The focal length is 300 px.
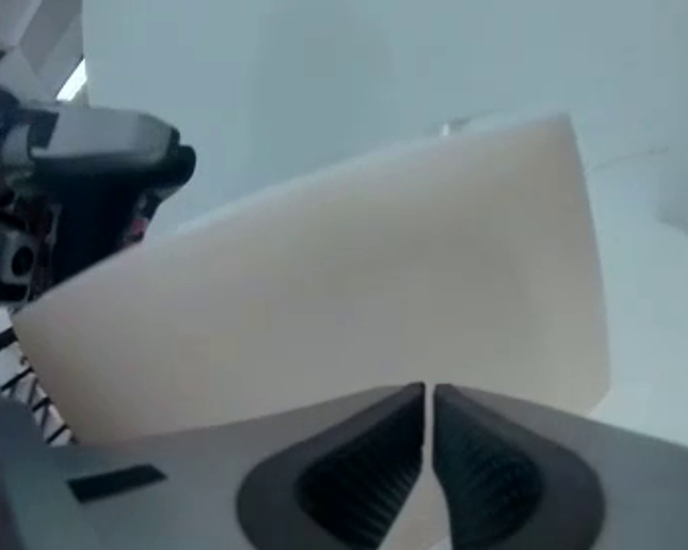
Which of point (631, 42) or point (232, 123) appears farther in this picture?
point (232, 123)

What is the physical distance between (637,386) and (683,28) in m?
0.690

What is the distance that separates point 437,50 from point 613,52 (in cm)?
34.1

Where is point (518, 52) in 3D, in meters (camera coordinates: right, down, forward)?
(0.287, -0.395, 0.372)

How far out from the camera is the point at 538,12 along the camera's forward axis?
0.327 metres

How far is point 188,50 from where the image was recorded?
596 mm

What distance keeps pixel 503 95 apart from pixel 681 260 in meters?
0.416

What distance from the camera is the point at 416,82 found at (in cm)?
46.3

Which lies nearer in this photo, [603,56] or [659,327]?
[659,327]

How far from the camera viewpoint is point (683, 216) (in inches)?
13.52

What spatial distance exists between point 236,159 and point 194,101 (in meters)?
0.185

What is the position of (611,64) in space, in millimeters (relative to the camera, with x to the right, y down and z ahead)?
(460, -381, 308)

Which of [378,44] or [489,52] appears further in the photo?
[378,44]

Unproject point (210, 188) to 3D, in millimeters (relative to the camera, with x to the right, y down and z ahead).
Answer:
(-326, -196, 706)

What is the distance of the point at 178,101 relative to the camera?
0.654 metres

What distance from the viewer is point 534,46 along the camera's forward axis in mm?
357

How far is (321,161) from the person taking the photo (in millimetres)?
586

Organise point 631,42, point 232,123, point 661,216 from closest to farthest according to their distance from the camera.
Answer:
1. point 631,42
2. point 661,216
3. point 232,123

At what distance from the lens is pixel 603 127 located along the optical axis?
0.360 meters

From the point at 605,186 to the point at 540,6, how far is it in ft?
1.212

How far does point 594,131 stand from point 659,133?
5.89 inches

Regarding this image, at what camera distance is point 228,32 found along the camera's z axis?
1.799 feet

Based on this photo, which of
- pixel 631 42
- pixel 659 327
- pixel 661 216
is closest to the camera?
pixel 659 327
